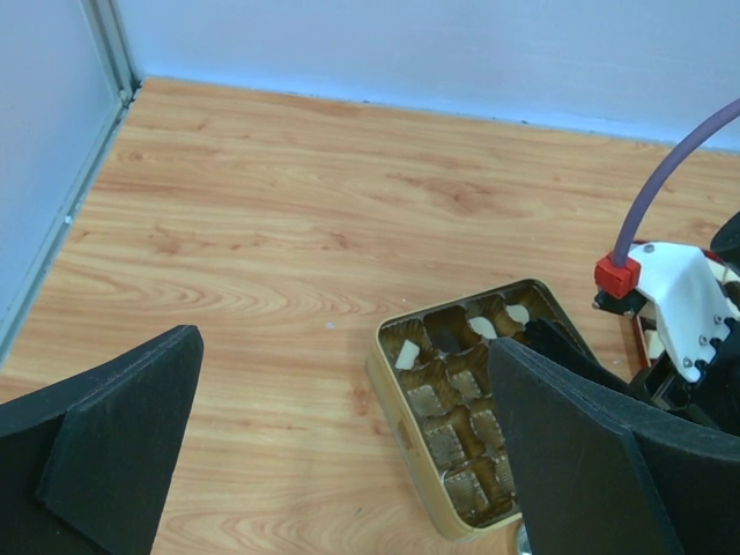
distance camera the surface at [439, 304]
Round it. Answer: Close to 45 centimeters.
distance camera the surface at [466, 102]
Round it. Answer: Close to 70 centimeters.
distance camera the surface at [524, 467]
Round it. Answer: Close to 12 centimeters.
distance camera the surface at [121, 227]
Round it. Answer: Close to 53 centimeters.
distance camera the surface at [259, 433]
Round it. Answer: Close to 43 centimeters.
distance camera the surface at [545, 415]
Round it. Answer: Close to 11 centimeters.
